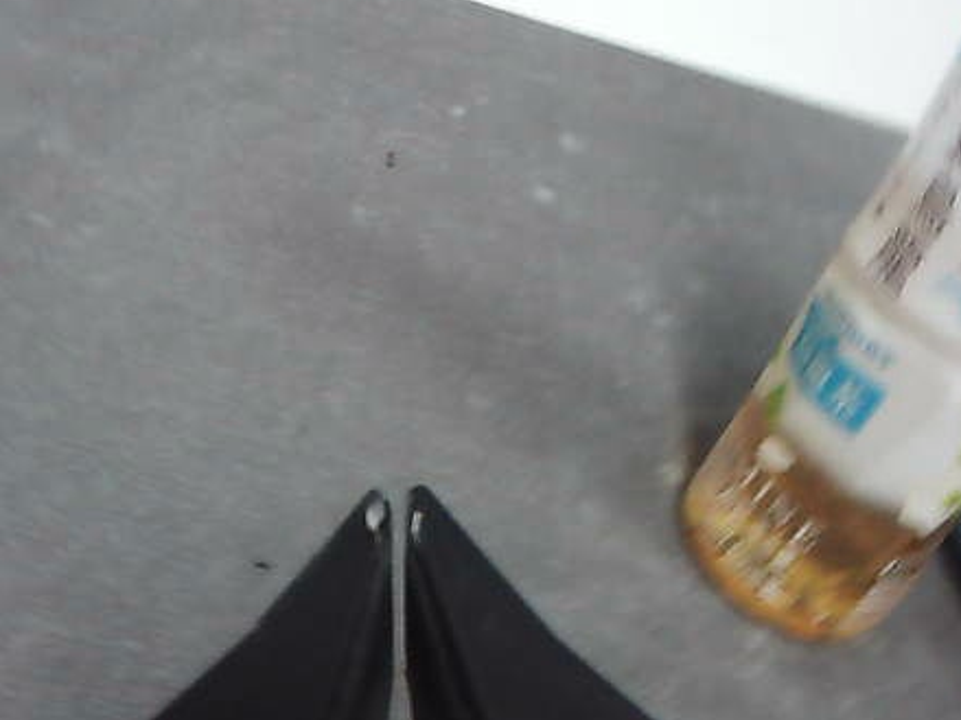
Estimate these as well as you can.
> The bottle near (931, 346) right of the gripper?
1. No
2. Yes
2.
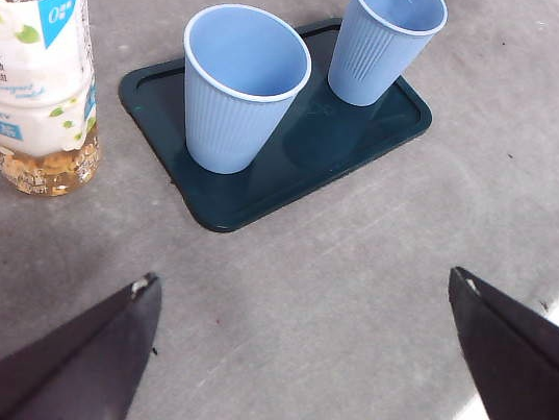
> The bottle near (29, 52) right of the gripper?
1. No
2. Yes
1.
